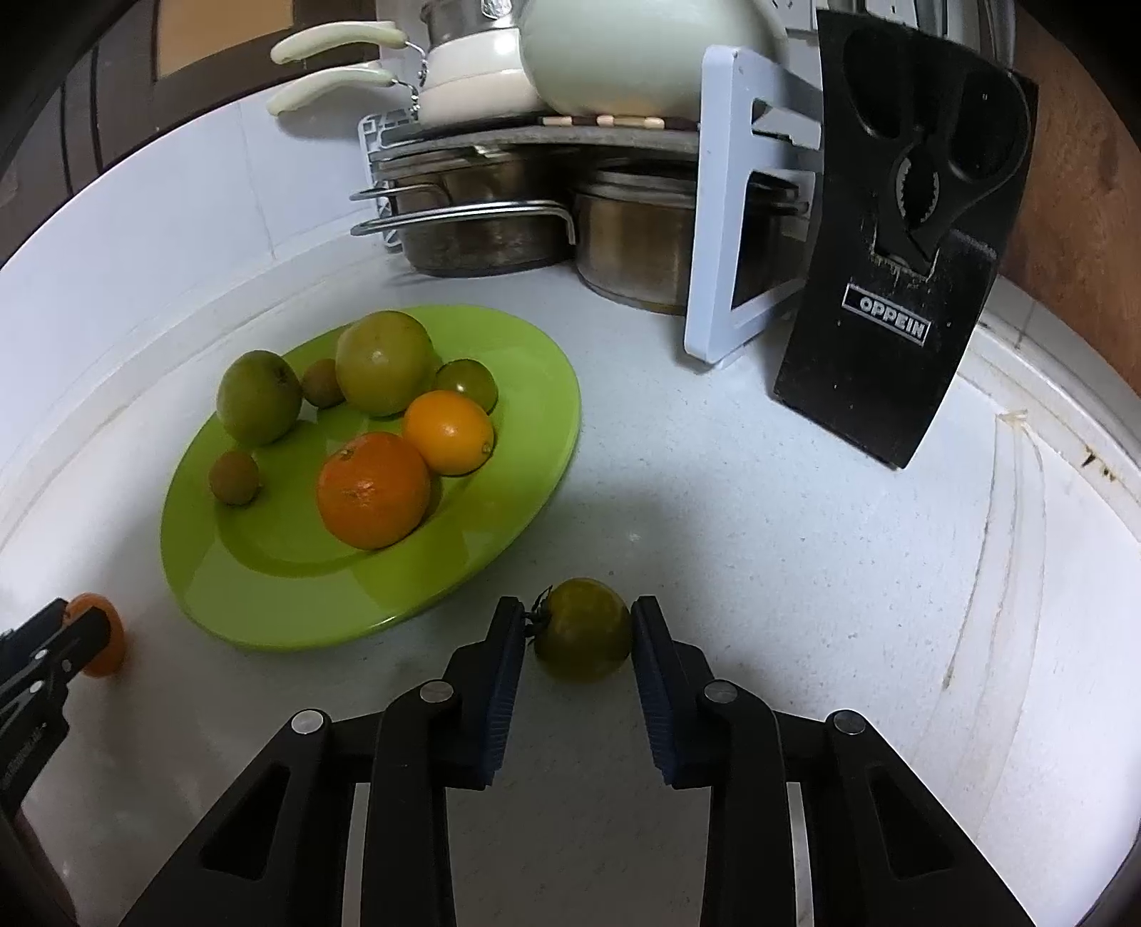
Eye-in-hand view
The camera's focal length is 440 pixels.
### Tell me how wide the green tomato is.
3 centimeters.

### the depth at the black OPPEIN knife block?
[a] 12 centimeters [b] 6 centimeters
[a] 12 centimeters

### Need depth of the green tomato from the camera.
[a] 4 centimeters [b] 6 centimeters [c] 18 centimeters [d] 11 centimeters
[d] 11 centimeters

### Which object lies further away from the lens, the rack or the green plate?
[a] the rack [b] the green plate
[a] the rack

